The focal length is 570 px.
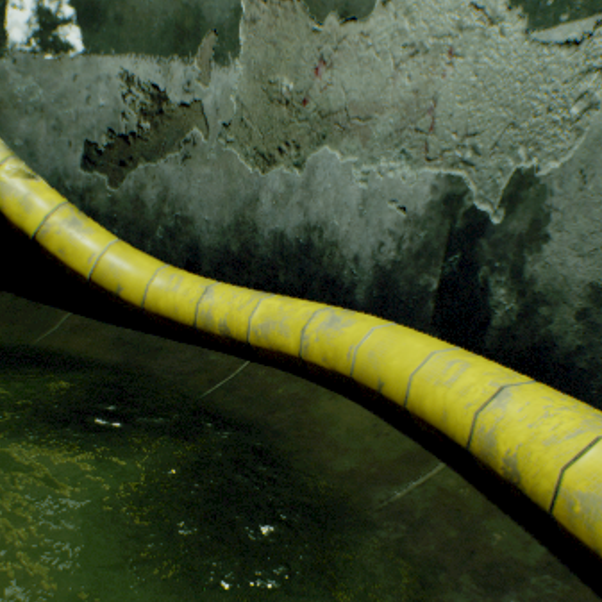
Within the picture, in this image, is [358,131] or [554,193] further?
[358,131]

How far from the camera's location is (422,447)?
268cm

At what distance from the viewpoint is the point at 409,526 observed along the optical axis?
2.22m

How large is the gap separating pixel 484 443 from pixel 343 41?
101 inches

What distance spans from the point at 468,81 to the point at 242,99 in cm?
167

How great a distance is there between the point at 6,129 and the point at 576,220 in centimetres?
421

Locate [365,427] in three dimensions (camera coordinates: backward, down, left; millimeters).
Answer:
(-2943, 673, -324)

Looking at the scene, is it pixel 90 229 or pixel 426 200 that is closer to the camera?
pixel 426 200

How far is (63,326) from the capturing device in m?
4.30

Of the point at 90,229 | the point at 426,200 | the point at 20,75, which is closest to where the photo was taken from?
the point at 426,200

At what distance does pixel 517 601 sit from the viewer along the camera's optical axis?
5.84 ft

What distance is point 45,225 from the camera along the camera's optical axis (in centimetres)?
399

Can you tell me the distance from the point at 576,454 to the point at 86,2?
4427 mm

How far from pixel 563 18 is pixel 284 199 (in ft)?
6.17

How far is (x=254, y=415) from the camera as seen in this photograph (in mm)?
3242

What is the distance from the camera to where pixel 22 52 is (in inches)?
178

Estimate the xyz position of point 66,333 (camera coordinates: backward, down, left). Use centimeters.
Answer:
(-422, 26, 179)

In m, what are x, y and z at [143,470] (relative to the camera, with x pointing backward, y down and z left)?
(-2.60, 0.82, 0.76)

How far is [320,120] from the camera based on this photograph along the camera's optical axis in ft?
12.5

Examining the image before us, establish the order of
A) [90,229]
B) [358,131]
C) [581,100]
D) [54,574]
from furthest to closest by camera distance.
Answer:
[90,229] > [358,131] > [581,100] > [54,574]

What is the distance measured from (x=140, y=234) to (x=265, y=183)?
1180 millimetres

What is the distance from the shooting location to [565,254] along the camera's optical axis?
250cm

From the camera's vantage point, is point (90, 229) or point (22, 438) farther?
point (90, 229)
